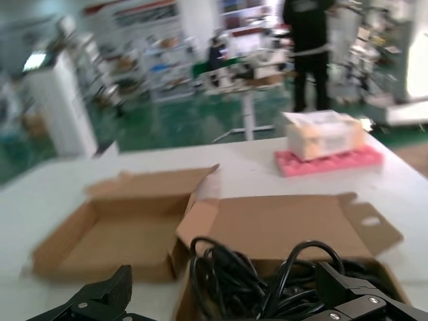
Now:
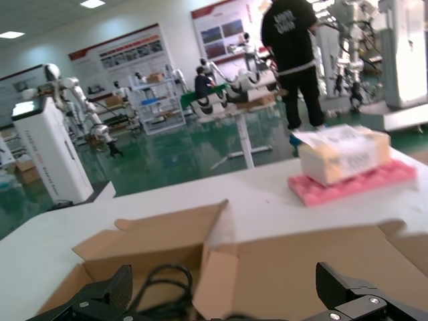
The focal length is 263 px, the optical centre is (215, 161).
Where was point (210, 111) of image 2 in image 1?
[219, 84]
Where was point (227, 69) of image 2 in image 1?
[240, 43]
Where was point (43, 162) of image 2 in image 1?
[51, 117]
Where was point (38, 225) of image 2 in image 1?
[49, 170]
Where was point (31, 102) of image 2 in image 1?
[43, 57]
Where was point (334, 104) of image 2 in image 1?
[344, 92]
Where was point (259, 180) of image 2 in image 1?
[250, 151]
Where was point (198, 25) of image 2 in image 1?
out of view
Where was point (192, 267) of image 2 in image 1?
[180, 213]
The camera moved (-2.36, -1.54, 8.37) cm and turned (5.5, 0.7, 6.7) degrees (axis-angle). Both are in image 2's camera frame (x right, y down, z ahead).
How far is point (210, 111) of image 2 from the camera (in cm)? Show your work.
Match in image 1: (219, 84)
Lens distortion: small
With the camera's turn undone = (219, 84) rotated by (-5.5, -0.7, -6.7) degrees = (208, 111)
Disparity in x = 208 - 210 = -2 px, too small to triangulate
Depth ≈ 205.4 cm
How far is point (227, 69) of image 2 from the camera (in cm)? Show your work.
Match in image 1: (240, 43)
Lens distortion: small
With the camera's turn undone = (240, 43) rotated by (-5.5, -0.7, -6.7) degrees = (224, 70)
Disparity in x = 224 - 227 = -3 px, too small to triangulate
Depth ≈ 630.2 cm
